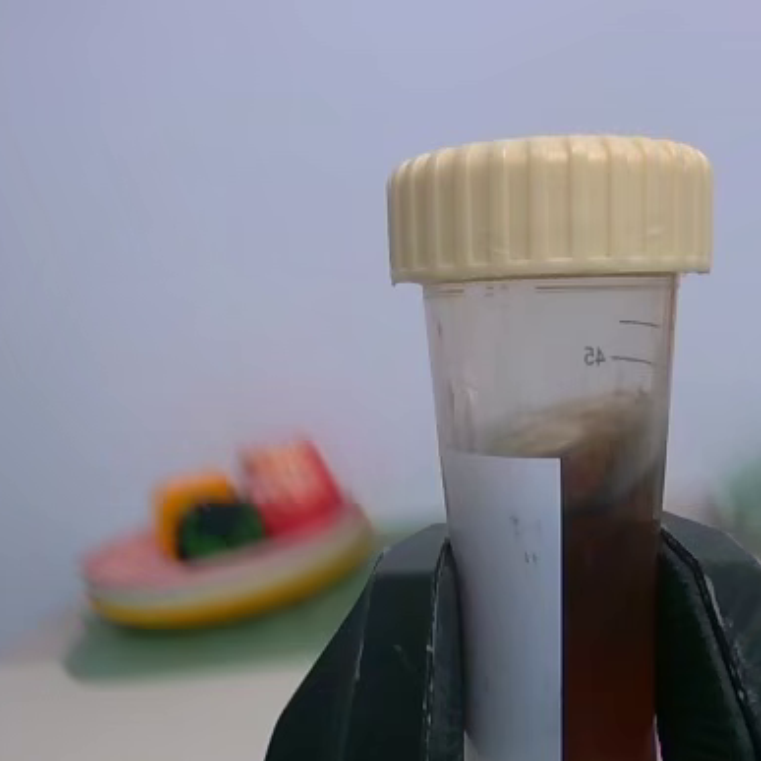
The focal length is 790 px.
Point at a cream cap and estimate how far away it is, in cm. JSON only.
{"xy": [567, 205], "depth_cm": 6.9}
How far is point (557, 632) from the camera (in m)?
0.079
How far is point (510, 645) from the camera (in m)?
0.081
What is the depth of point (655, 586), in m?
0.083
